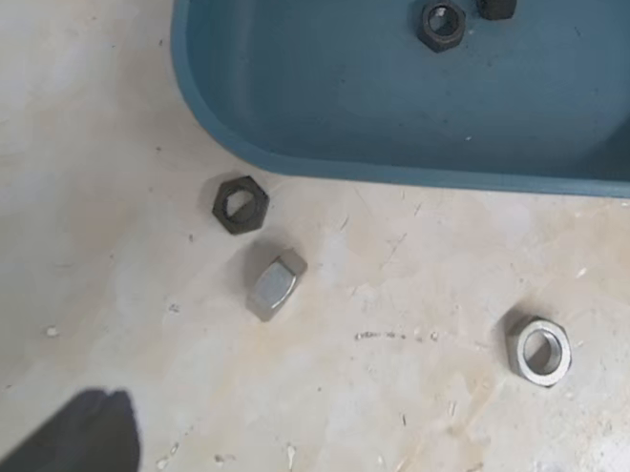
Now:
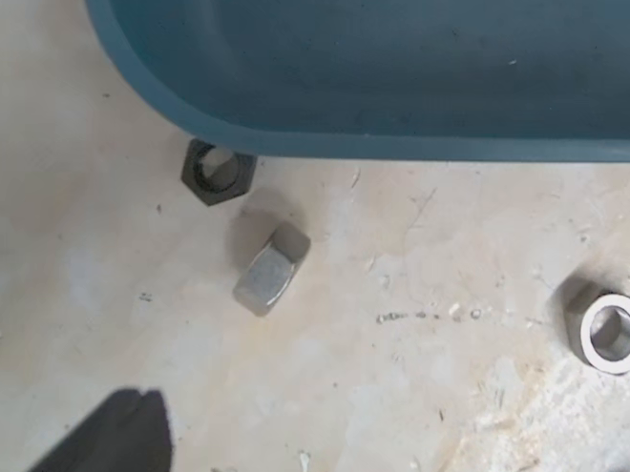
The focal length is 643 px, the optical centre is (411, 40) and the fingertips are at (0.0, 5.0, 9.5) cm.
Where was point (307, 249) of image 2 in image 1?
[304, 273]
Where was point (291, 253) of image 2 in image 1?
[293, 269]
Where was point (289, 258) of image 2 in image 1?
[292, 273]
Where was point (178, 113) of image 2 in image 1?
[229, 143]
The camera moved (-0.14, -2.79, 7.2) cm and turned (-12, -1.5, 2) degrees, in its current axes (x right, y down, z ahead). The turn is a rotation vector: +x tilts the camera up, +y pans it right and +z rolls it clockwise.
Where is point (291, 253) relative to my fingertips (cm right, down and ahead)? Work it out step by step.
Match in image 1: (293, 269)
Lens distortion: small
With the camera's turn undone = (293, 269) rotated by (12, 1.5, -2) degrees = (321, 129)
Parallax in y = 129 - 253 = -124 px
Pixels from centre = 129 - 40 = 89 px
Depth = (focal length × move down - pixels from centre × move ahead) / parallax = (643 × (-2.79) - 89 × 7.2) / (-124) = (-1793.97 - 640.8) / (-124) = -2434.77 / (-124) = 19.6 cm
Right of the camera ≈ -3.7 cm
Down from the camera ≈ 6.1 cm
From the fingertips = (right, down, depth) - fingertips = (-3.7, 6.1, 19.6) - (0.0, 5.0, 9.5) = (-3.7, 1.1, 10.1) cm
If I closed now, would that point be between the fingertips? no
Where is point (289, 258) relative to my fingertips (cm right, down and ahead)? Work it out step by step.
Match in image 1: (292, 273)
Lens distortion: small
With the camera's turn undone = (292, 273) rotated by (12, 1.5, -2) degrees = (320, 132)
Parallax in y = 132 - 258 = -126 px
Pixels from centre = 132 - 40 = 92 px
Depth = (focal length × move down - pixels from centre × move ahead) / parallax = (643 × (-2.79) - 92 × 7.2) / (-126) = (-1793.97 - 662.4) / (-126) = -2456.37 / (-126) = 19.5 cm
Right of the camera ≈ -3.7 cm
Down from the camera ≈ 6.2 cm
From the fingertips = (right, down, depth) - fingertips = (-3.7, 6.2, 19.5) - (0.0, 5.0, 9.5) = (-3.7, 1.2, 10.0) cm
If I closed now, would that point be between the fingertips? no
